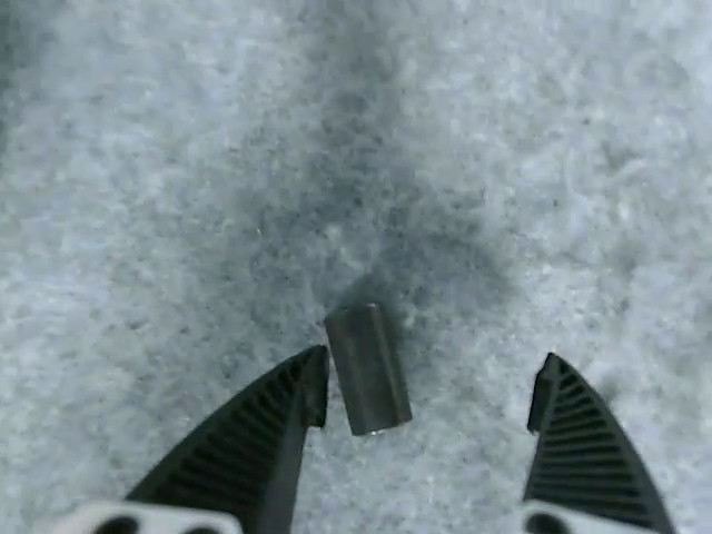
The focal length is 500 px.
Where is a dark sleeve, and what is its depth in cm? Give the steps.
Pixel: (366, 369)
Edges: (353, 306), (384, 428)
Span in the image = √((384 - 353)² + (428 - 306)²) = 126 px
Physical span ≈ 3.4 cm
Depth = focal length × physical span / span in the image = 500 × 3.4 / 126 = 13.5 cm
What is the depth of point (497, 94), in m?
0.174
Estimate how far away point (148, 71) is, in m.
0.159
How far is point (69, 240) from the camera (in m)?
0.147
